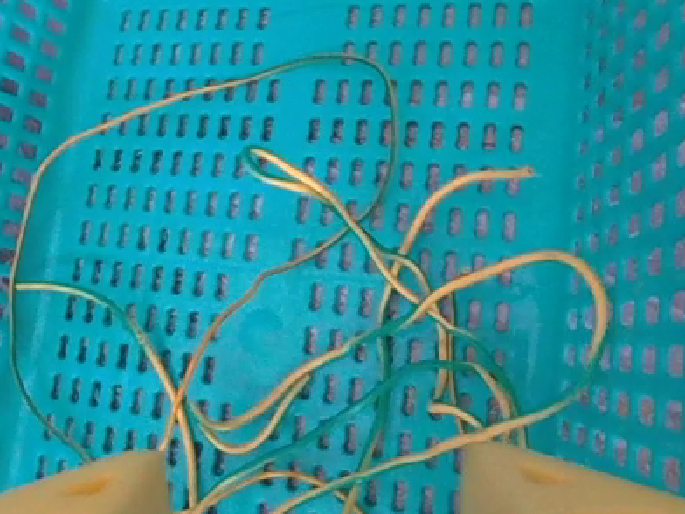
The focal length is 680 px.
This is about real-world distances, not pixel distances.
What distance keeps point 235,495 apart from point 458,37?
0.178m

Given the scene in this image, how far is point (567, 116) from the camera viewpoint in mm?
226

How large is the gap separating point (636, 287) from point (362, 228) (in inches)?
3.56

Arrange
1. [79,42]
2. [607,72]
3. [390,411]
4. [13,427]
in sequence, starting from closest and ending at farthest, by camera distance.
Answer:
[607,72], [390,411], [13,427], [79,42]

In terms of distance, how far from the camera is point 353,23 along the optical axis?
0.255 meters

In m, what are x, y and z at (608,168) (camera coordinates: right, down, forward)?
(0.074, -0.025, 0.193)

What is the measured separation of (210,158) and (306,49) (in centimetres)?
5.5

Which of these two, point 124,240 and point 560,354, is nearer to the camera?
point 560,354

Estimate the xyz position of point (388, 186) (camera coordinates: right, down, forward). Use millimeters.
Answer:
(16, -25, 239)

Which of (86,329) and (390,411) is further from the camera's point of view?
(86,329)

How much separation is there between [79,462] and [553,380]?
170 millimetres

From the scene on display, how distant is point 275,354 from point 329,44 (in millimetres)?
116

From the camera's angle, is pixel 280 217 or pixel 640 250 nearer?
pixel 640 250

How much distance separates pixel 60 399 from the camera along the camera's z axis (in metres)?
0.254

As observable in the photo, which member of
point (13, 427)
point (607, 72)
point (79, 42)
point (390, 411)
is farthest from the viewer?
point (79, 42)

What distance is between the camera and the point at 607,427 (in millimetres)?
183

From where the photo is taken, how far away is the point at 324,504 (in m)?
0.229

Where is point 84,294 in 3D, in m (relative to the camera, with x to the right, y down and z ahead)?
(-0.095, 0.014, 0.248)

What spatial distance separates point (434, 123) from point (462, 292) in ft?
0.197

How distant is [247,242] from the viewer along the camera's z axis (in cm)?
24.9

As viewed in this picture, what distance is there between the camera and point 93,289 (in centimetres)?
26.0

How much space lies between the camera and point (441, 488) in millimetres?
221

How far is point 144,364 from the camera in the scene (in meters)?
0.253
